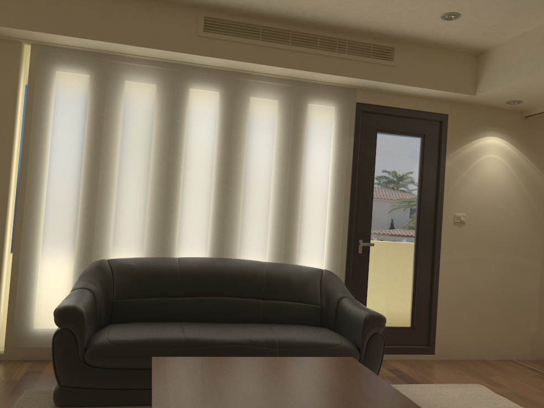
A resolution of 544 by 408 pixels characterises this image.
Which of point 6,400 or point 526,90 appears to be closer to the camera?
point 6,400

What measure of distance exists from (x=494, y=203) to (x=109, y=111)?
3.87 meters

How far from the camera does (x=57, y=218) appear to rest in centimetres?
408

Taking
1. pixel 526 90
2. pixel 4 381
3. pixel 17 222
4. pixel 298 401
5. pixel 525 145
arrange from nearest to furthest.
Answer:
1. pixel 298 401
2. pixel 4 381
3. pixel 17 222
4. pixel 526 90
5. pixel 525 145

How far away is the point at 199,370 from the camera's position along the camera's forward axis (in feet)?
8.33

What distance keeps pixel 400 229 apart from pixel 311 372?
2580 mm

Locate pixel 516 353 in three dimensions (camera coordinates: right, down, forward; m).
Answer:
(2.55, 1.56, 5.12)

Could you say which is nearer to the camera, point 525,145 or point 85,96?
point 85,96

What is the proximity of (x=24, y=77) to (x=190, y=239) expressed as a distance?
1.97m

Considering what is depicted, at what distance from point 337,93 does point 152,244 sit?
7.26ft

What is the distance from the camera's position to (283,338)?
11.4ft

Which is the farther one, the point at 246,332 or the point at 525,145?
the point at 525,145

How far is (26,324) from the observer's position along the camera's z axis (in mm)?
4011

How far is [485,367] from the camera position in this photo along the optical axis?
4736mm

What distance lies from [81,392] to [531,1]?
13.5 ft

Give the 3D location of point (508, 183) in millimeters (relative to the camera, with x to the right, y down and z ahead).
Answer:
(2475, -218, 5129)

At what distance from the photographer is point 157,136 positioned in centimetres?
427

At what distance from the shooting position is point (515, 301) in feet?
16.8

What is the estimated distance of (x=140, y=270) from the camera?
12.7ft

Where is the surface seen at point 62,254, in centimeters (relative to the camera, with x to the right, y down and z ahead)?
(-173, 42, 408)

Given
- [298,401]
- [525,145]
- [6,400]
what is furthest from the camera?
[525,145]

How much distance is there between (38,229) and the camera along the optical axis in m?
4.04

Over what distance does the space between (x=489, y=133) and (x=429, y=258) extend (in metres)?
1.45
